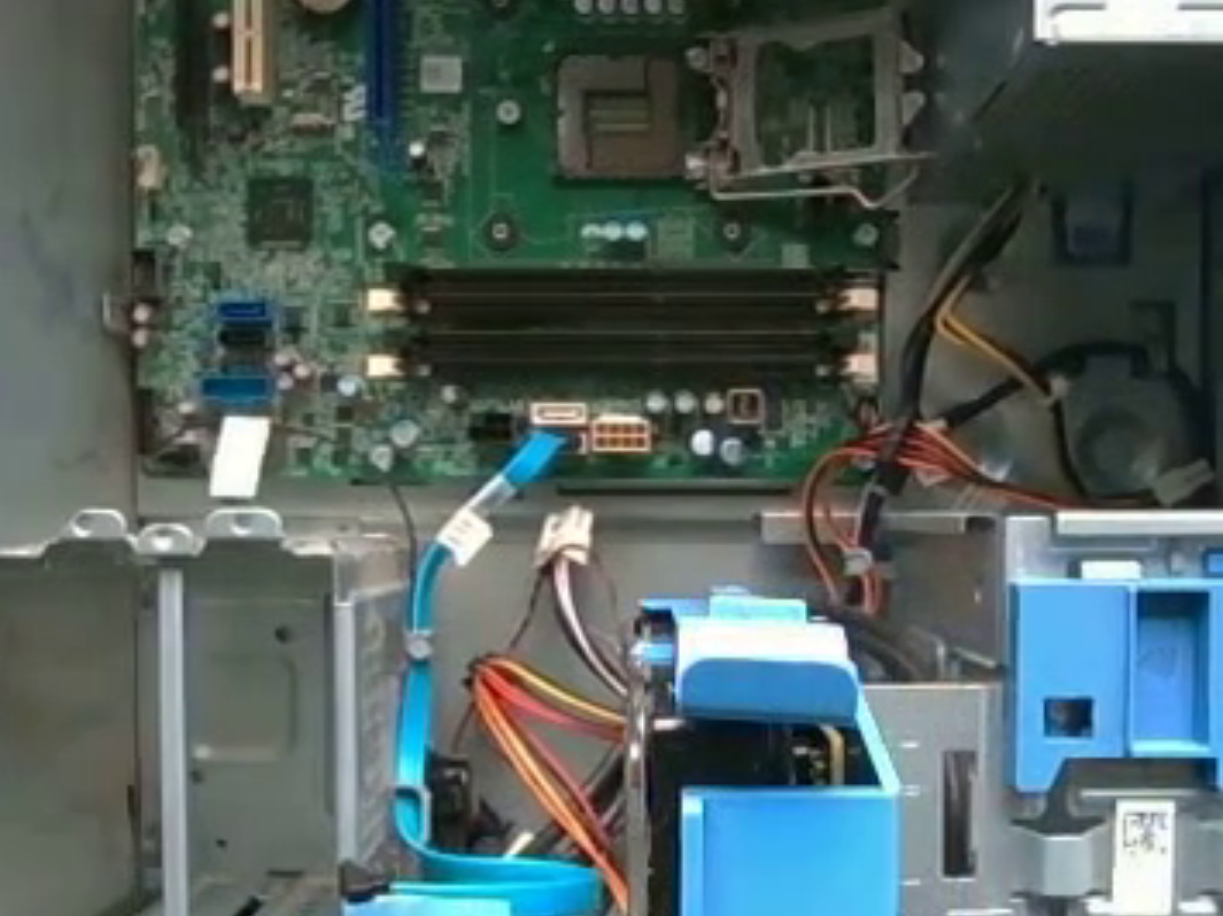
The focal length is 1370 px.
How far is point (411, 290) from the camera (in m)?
0.426
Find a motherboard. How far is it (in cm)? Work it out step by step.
Location: (525, 63)
Edge pixels: (139, 94), (911, 106)
Size in the image = √((911 − 139)² + (106 − 94)²) = 772 px
Real size ≈ 24.6 cm
Depth = focal length × real size ÷ size in the image = 1370 × 24.6 ÷ 772 = 43.7 cm
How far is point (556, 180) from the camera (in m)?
0.439
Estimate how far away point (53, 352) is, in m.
0.384
